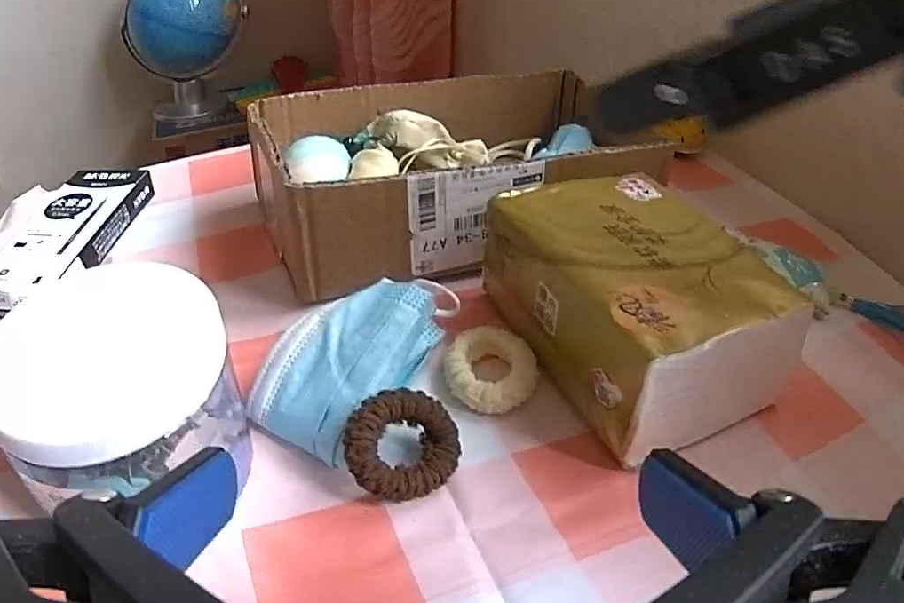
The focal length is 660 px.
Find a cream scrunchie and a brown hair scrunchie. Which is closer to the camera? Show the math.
Cream scrunchie: pixel (491, 369), depth: about 30.3 cm
Brown hair scrunchie: pixel (402, 441), depth: about 26.4 cm
Compare the depths: 26.4 < 30.3
Closer to the camera: brown hair scrunchie
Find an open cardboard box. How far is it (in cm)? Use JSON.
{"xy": [356, 218], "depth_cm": 31.5}
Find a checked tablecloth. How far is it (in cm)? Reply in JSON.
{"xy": [356, 564], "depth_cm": 22.1}
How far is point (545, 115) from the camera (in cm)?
46.8
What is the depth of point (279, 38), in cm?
121.9
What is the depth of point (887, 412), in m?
0.27
